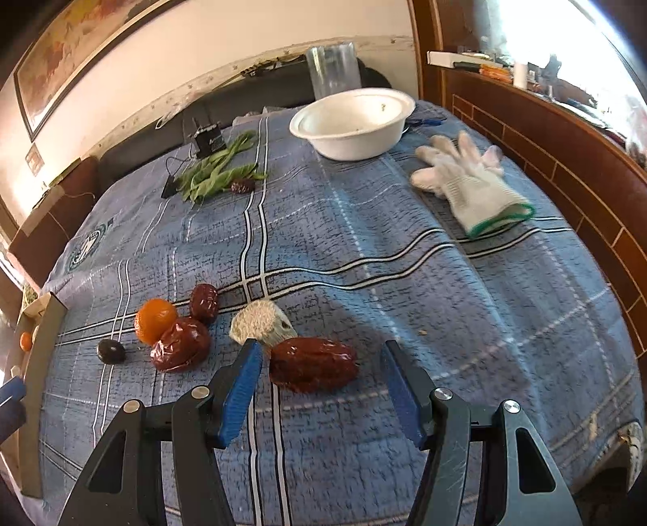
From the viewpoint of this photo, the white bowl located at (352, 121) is 28.5 centimeters away.
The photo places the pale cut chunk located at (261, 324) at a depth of 12.7 centimeters.
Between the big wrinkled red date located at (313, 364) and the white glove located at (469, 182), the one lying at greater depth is the white glove.
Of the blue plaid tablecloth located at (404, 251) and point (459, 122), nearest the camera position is the blue plaid tablecloth located at (404, 251).
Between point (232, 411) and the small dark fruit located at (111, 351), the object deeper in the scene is the small dark fruit located at (111, 351).
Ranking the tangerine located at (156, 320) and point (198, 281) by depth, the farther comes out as point (198, 281).
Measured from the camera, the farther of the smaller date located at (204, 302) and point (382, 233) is point (382, 233).
